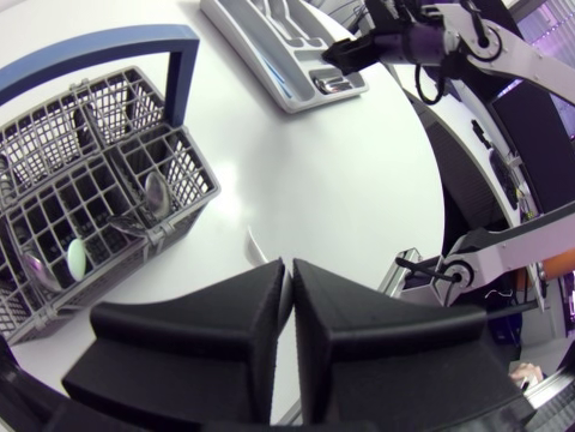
Seen from the camera, point x=306, y=147 lies at a depth of 16.9 inches.
Seen from the camera, point x=247, y=138 lies at a depth of 14.8 inches.
Seen from the camera, point x=255, y=15 lies at a depth of 17.0 inches.
Seen from the camera, point x=347, y=65 lies at a depth of 12.8 inches.
Seen from the camera, point x=454, y=45 lies at a depth of 8.7 inches.
Seen from the camera, point x=284, y=251 lies at a depth of 13.6 inches.
Measured from the camera, point x=377, y=271 is 16.4 inches away.
